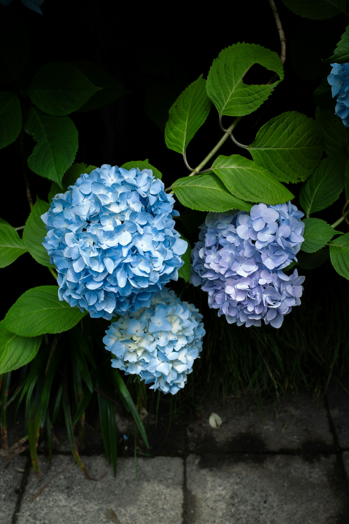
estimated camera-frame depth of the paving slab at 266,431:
0.922 m.
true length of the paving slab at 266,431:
0.279 m.
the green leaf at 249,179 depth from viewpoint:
0.564 m.
